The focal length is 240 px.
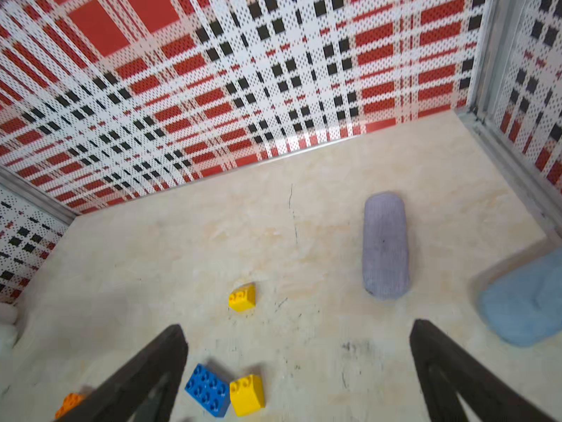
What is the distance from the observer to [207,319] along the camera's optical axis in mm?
408

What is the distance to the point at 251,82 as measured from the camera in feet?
1.683

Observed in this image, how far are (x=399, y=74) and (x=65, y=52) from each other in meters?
0.662

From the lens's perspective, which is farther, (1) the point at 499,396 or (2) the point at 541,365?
(2) the point at 541,365

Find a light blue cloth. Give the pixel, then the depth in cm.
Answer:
(555, 292), 22.7 cm

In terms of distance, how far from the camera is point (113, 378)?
70 millimetres

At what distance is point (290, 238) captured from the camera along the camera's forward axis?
17.37 inches

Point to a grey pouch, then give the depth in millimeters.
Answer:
[385,244], 320 millimeters

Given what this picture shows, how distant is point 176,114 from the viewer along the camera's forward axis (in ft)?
1.890

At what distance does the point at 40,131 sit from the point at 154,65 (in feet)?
1.195

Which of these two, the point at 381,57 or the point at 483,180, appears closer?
the point at 483,180

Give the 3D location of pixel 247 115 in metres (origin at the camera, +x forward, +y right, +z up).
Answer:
(0.571, -0.077, 0.214)

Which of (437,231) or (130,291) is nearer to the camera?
(437,231)

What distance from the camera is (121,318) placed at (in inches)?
18.96

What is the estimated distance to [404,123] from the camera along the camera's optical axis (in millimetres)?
503

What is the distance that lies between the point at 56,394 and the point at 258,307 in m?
0.381

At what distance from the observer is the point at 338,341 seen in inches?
12.24

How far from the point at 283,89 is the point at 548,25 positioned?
0.433 meters

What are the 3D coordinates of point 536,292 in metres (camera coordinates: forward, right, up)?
(0.233, 0.271, -0.080)
